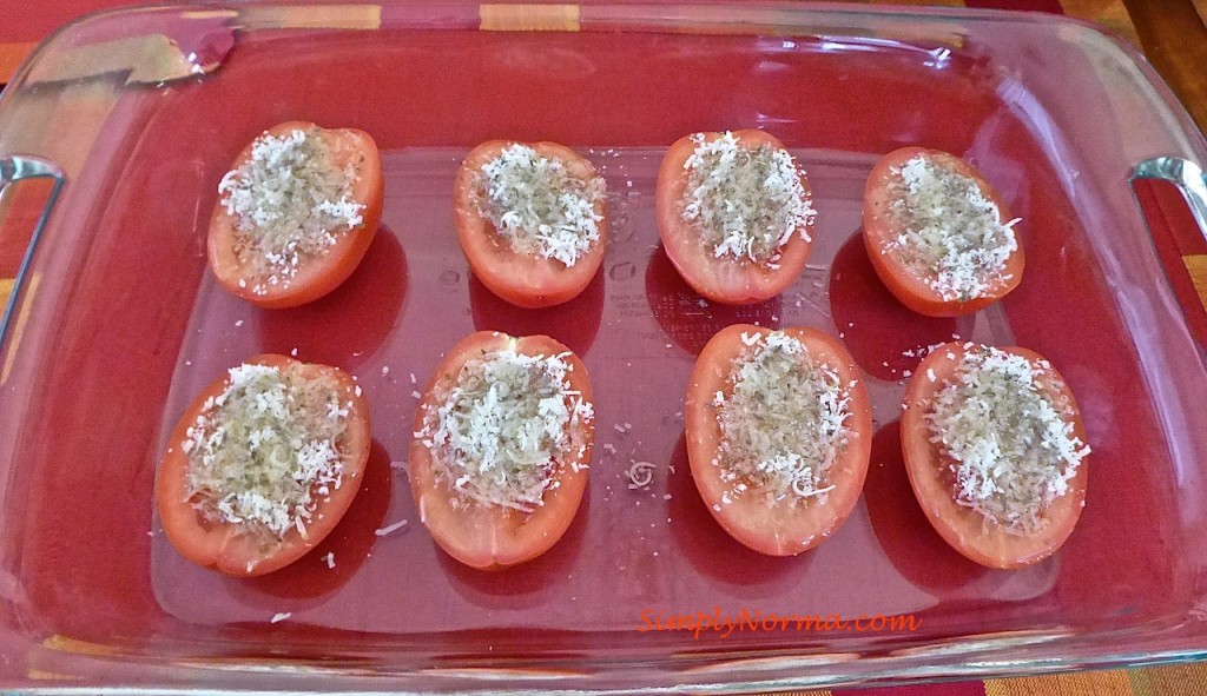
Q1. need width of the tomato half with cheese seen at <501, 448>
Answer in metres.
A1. roughly 0.05m

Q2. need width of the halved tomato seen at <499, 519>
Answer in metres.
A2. roughly 0.05m

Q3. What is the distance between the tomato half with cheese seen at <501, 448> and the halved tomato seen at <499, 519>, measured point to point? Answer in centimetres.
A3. roughly 2cm

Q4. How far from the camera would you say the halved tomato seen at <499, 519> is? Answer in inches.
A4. roughly 12in

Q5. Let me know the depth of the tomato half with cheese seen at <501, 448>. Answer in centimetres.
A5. roughly 29cm

